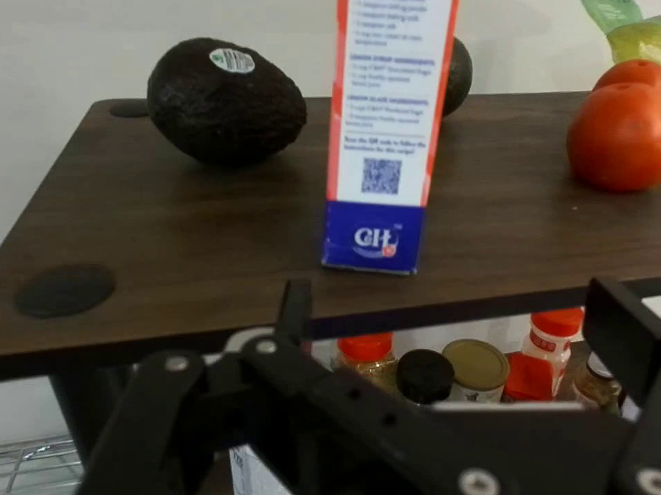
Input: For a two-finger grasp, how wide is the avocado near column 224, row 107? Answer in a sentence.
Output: Edge to edge, the avocado near column 224, row 107 spans 8.1 cm.
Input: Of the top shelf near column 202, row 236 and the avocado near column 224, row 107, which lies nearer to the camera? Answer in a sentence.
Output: In the depth comparison of the top shelf near column 202, row 236 and the avocado near column 224, row 107, the closer one is the top shelf.
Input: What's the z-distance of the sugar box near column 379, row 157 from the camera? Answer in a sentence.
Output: Relative to the camera, the sugar box near column 379, row 157 sits at a depth of 18.6 cm.
